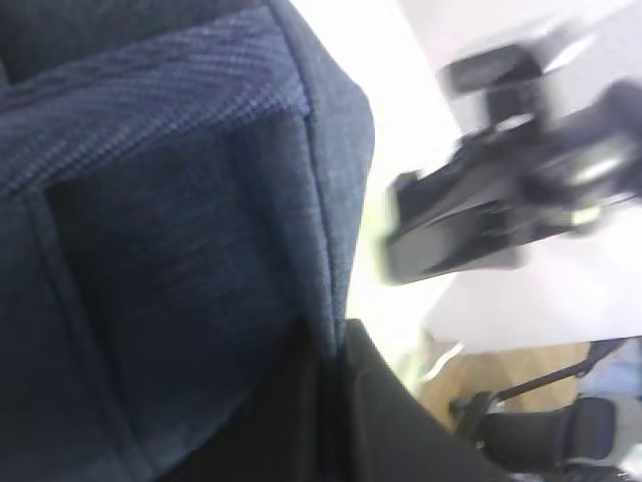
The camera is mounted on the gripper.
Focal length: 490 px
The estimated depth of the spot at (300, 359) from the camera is 9.6 cm.
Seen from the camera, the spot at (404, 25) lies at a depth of 77.5 cm.
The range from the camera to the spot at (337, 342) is 10.2 cm.
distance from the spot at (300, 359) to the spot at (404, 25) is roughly 78.2 cm
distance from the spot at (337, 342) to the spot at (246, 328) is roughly 2.0 cm
